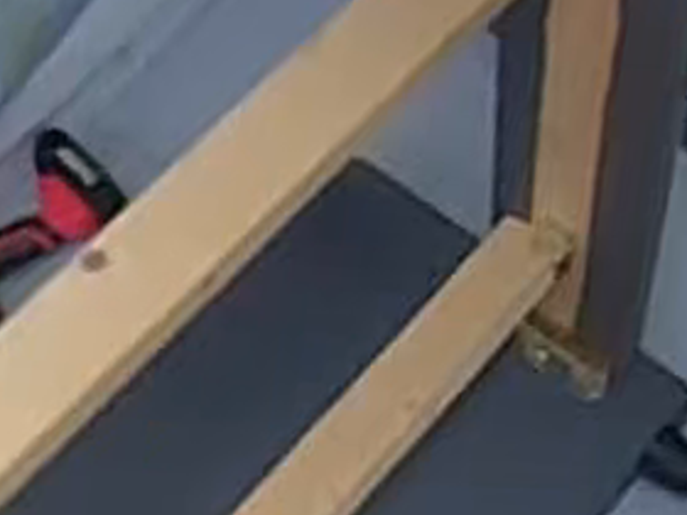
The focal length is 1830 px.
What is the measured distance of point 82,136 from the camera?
5.439 feet

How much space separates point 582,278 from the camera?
1425mm

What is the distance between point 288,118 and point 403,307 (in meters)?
0.486

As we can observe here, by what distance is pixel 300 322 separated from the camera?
1384 millimetres

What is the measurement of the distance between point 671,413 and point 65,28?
2.003 feet

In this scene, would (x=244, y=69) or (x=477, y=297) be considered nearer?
(x=477, y=297)

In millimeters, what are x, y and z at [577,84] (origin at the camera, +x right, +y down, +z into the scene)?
(158, -117, 1232)

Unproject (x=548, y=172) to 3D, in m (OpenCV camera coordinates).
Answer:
(0.150, -0.062, 1.331)

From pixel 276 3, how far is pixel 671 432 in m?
0.558

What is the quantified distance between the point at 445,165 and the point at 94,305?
0.585 metres

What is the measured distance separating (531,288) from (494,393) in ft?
0.381

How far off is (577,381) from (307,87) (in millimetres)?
580

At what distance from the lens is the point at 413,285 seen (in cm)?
143.7

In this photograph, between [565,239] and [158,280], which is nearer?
[158,280]

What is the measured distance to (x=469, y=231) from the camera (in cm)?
149.6

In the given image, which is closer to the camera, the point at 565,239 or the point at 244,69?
the point at 565,239

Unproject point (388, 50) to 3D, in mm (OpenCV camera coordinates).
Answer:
(25, -111, 983)

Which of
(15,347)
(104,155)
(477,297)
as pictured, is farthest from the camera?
(104,155)

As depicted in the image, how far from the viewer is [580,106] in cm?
125.9

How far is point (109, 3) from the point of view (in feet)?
5.317

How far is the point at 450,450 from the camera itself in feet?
4.680

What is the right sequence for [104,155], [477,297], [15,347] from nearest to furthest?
[15,347]
[477,297]
[104,155]

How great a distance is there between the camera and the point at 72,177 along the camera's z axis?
1.664 metres
